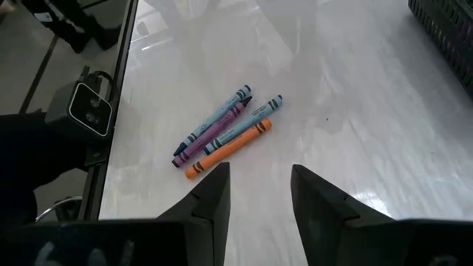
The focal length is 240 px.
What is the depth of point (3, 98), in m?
1.76
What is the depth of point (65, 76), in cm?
168.9
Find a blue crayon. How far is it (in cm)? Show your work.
Location: (244, 92)
Opposite edges: (178, 147), (249, 88)
Span in the image = sqrt((249 - 178)**2 + (147 - 88)**2) = 92 px
Physical span ~ 8.5 cm
Distance from the camera = focal length * physical span / span in the image = 240 * 8.5 / 92 = 22.2 cm
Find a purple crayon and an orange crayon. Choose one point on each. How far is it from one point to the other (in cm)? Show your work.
Purple crayon: pixel (225, 120), depth ~ 21.5 cm
Orange crayon: pixel (261, 126), depth ~ 20.2 cm
Offset in the image plane ~ 3.2 cm
Depth offset = 21.5 - 20.2 = 1.3 cm
Straight-line distance = sqrt(offset in the image plane**2 + depth offset**2) = sqrt(3.2**2 + 1.3**2) = 3.5 cm
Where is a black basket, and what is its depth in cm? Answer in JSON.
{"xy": [444, 15], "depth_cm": 18.4}
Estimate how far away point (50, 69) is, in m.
1.80
